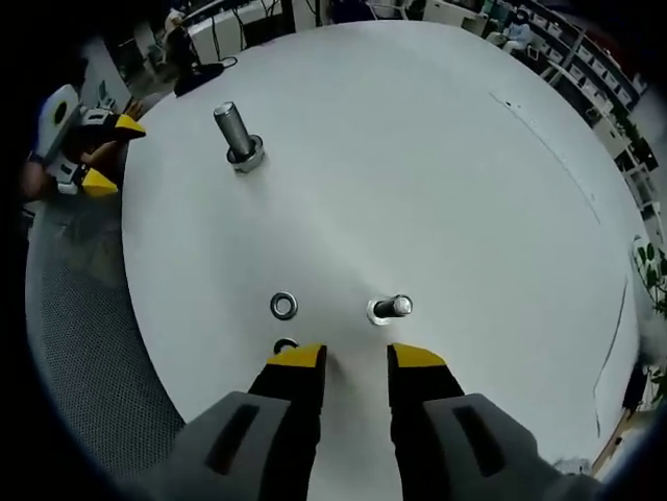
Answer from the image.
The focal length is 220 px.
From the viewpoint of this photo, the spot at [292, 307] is 0.144 m away.
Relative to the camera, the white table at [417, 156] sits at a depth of 0.186 m.
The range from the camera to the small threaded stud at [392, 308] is 0.090 m.
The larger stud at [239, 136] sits 0.148 m from the camera.
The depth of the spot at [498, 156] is 0.193 m.
